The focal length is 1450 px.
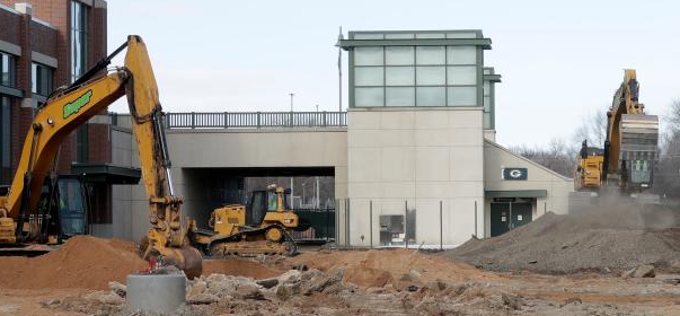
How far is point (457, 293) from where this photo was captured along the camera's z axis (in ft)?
95.4

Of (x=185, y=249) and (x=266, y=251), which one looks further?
(x=266, y=251)

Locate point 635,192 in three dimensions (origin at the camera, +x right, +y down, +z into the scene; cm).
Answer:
(1027, 119, 5063)

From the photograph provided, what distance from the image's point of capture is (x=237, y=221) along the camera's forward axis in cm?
5497

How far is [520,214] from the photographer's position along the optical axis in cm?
7119

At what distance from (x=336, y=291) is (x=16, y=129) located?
3013 centimetres

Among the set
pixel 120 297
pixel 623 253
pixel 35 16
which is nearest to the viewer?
pixel 120 297

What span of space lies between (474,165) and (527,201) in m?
4.73

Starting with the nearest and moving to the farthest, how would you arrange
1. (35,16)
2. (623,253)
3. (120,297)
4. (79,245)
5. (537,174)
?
(120,297) → (79,245) → (623,253) → (35,16) → (537,174)

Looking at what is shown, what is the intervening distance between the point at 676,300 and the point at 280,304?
9.27 metres

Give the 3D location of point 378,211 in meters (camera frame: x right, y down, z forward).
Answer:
(1.79, 2.49, 67.86)

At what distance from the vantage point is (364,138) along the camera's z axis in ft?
224

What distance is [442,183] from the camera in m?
67.8

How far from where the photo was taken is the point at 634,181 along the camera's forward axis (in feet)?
161

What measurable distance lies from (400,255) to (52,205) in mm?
11644

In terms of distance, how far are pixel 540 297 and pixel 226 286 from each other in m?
7.52

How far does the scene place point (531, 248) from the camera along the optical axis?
49718 mm

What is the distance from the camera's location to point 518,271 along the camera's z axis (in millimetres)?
44726

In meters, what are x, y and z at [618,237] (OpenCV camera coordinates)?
(9.11, 2.60, 47.67)

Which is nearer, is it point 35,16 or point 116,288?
point 116,288

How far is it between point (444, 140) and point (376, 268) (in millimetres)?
31862

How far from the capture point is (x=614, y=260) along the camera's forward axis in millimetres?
45659

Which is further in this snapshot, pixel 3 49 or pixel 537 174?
pixel 537 174
